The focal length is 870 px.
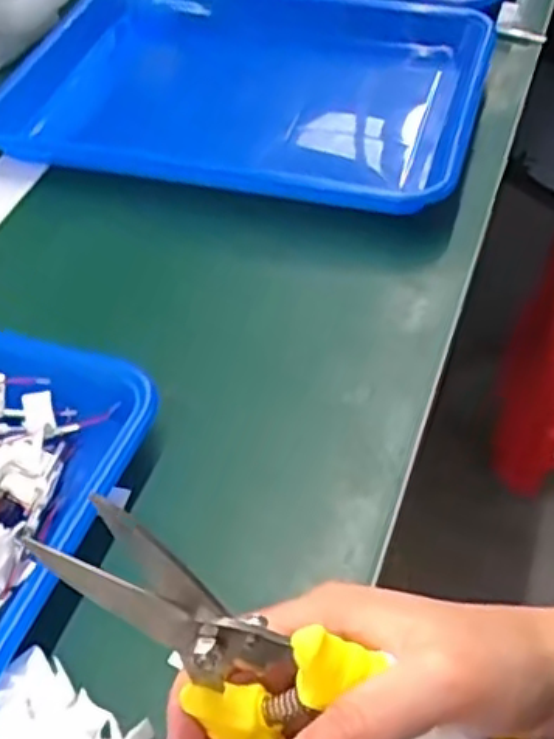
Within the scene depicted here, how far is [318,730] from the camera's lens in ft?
0.835

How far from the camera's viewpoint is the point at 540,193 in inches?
40.18

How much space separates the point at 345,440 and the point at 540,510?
2.988 ft

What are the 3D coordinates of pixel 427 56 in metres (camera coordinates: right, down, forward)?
(0.117, -0.244, 0.698)

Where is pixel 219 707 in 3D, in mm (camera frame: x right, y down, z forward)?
(-19, 111, 280)

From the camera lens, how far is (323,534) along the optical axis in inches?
15.88

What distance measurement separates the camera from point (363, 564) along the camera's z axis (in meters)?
0.386

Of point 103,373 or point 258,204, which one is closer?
point 103,373

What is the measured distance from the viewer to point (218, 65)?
2.479 feet

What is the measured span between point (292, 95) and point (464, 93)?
158mm

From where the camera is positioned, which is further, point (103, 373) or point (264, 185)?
point (264, 185)

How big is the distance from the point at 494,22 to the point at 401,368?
382mm

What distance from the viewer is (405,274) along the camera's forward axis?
52.8 centimetres

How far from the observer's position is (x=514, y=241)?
114.1 cm

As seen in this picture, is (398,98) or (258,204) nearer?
(258,204)

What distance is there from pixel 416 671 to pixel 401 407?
8.28 inches

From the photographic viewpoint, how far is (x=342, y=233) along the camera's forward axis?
58.1 centimetres

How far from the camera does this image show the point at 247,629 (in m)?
0.258

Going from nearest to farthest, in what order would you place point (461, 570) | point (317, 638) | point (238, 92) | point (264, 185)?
point (317, 638), point (264, 185), point (238, 92), point (461, 570)

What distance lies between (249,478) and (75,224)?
272 millimetres

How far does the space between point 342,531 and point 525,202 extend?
788 millimetres

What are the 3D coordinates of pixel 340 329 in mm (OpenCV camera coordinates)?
(37, -23, 510)

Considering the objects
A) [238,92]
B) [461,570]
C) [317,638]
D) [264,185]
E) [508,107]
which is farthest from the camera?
[461,570]
